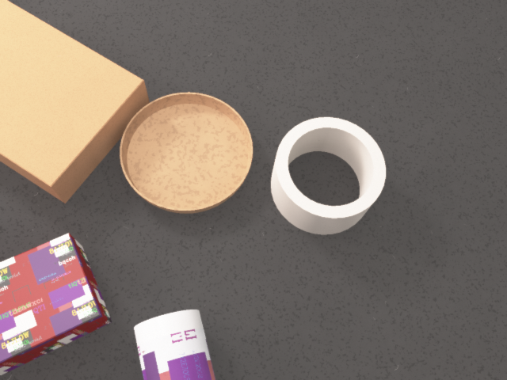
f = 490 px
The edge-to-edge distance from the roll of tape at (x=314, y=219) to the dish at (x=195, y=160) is 2.1cm.
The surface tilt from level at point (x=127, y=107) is 89°.
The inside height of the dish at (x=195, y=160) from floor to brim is 1.4cm.
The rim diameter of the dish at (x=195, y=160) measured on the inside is 12.1cm.
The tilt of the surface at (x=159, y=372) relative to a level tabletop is 26°.
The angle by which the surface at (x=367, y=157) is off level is 89°.
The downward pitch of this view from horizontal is 68°.
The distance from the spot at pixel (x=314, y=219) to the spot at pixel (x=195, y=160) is 13.1cm.
